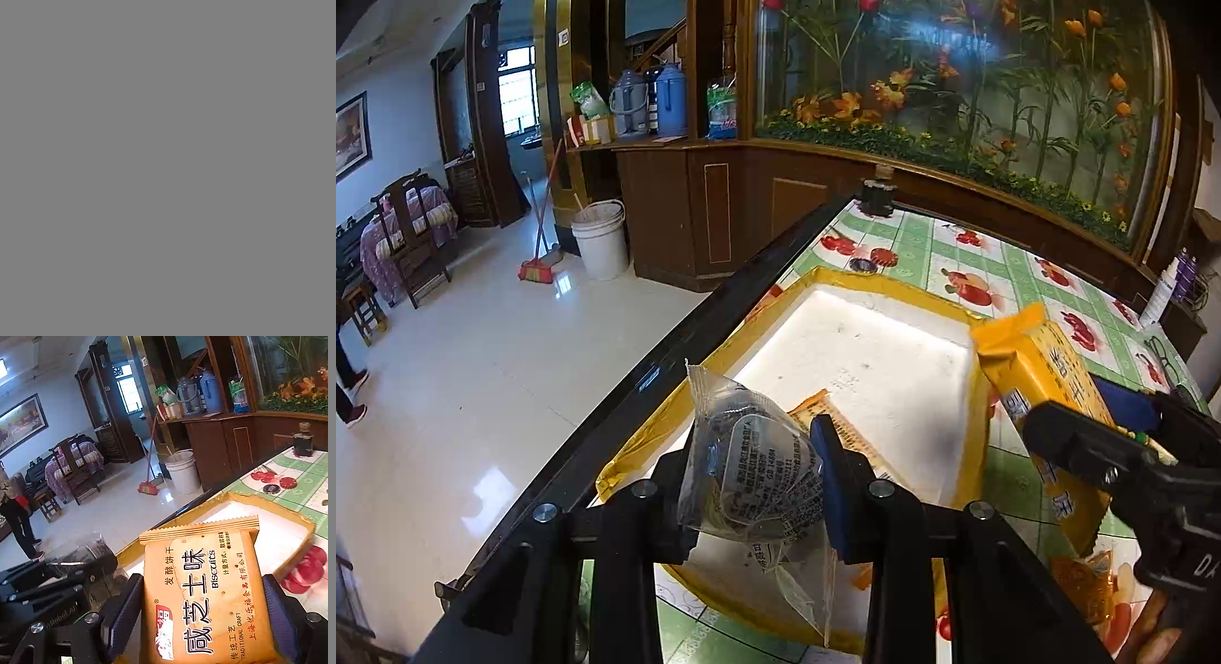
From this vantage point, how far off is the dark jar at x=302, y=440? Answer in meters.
0.45 m
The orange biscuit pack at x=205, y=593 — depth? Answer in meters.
0.10 m
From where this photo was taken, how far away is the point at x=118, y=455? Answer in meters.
4.02 m
